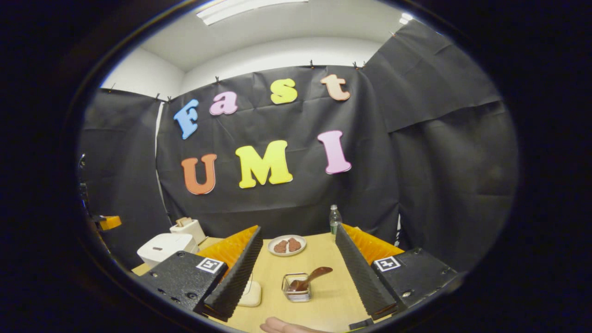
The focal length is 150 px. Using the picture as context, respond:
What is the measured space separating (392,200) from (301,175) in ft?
2.20

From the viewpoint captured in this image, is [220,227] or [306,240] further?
[220,227]

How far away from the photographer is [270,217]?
87.0cm

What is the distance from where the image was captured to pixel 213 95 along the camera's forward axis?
0.92m

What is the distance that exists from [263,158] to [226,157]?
26.5cm

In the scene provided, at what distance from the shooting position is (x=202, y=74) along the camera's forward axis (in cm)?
99.6

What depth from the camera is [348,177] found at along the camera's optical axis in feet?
2.89

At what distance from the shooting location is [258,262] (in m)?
0.53

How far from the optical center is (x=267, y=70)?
96.7 centimetres

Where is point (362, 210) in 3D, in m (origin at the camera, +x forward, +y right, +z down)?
(0.869, 0.438, 0.306)

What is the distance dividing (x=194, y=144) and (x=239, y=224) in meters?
0.73

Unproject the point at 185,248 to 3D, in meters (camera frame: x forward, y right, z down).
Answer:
(0.354, -0.417, 0.336)

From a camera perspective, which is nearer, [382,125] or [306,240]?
[306,240]

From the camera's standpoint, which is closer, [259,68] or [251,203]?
[251,203]

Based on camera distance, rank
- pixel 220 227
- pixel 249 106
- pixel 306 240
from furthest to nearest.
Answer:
pixel 249 106, pixel 220 227, pixel 306 240

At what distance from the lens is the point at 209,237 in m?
0.80

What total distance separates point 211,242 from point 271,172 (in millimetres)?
669

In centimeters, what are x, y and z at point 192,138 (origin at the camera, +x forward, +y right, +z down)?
(87.3, -77.5, -27.0)

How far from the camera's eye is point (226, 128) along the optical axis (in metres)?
0.93

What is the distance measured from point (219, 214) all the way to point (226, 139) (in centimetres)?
58.5

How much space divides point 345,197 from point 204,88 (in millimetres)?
1515

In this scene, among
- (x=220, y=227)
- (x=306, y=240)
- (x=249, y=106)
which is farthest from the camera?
(x=249, y=106)

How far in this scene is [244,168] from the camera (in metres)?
0.91
